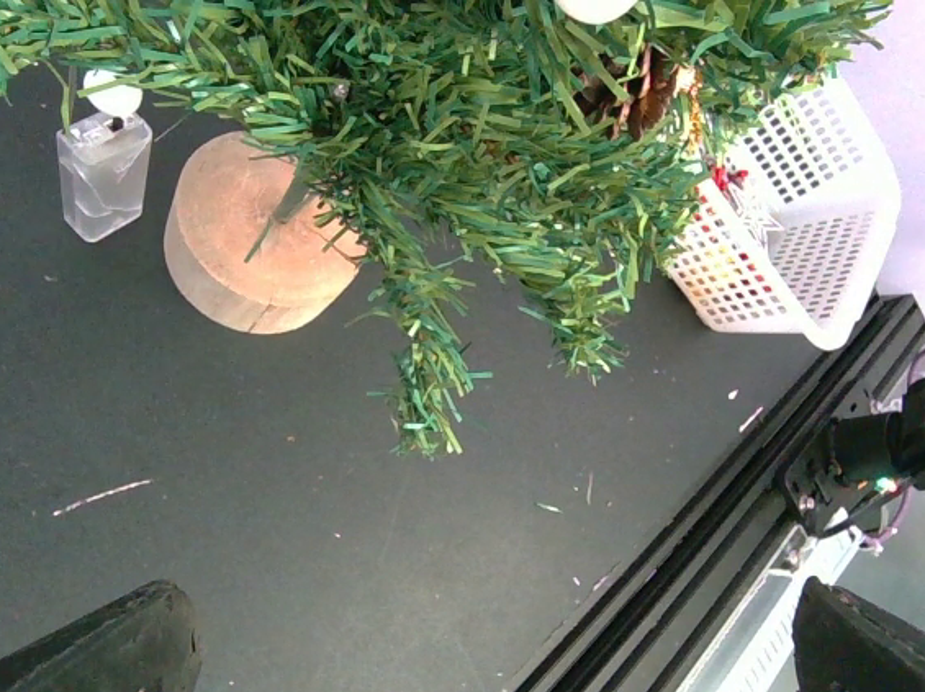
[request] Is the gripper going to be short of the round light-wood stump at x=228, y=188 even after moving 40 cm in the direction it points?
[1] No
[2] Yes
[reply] 1
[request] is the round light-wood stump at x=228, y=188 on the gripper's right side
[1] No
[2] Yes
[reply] 1
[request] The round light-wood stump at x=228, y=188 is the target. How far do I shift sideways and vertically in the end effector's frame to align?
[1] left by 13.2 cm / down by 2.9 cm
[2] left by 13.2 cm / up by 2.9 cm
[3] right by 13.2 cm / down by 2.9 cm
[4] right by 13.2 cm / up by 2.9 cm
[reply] 2
